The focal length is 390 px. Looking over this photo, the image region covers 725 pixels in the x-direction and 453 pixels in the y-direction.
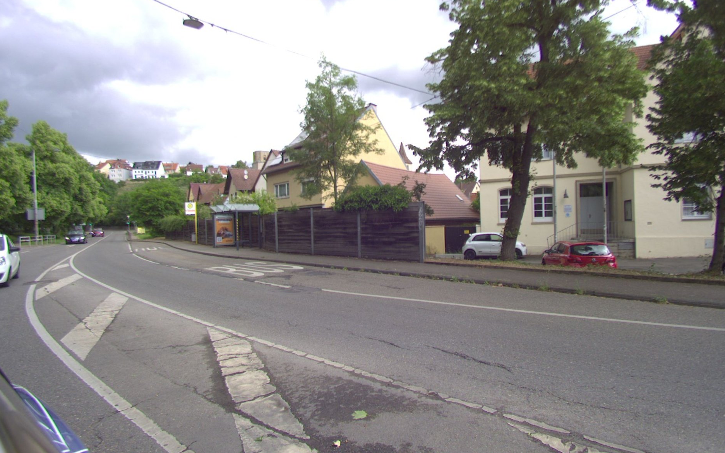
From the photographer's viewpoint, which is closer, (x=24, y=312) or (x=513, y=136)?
(x=24, y=312)

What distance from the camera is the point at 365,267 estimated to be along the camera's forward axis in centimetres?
1291

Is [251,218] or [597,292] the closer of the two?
[597,292]

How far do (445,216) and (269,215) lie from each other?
15.1 m

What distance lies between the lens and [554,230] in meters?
23.5

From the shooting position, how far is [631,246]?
793 inches

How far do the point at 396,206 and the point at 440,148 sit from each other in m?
3.24

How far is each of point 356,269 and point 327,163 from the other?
7031 millimetres

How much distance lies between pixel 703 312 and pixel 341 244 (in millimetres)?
11718

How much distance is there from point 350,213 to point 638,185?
15132 mm

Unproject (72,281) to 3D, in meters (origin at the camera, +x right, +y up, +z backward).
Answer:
(-8.89, -1.63, -11.69)

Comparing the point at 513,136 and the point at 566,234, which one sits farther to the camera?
the point at 566,234

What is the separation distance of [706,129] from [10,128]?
158 feet

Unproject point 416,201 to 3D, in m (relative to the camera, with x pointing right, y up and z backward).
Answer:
(2.23, 1.02, -16.00)

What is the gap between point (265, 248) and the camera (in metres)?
21.9

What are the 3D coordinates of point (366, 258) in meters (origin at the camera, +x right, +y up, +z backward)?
(0.14, -1.20, -15.15)

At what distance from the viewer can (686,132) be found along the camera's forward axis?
30.8ft

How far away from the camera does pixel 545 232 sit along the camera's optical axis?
23.7 m

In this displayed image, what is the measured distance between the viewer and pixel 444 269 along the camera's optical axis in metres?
11.7

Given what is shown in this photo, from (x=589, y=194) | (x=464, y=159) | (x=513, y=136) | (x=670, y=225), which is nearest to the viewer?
(x=513, y=136)

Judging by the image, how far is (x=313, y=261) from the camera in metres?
15.1

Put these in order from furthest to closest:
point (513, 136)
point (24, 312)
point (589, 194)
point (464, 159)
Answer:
point (589, 194) → point (464, 159) → point (513, 136) → point (24, 312)

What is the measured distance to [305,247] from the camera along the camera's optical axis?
58.6 ft
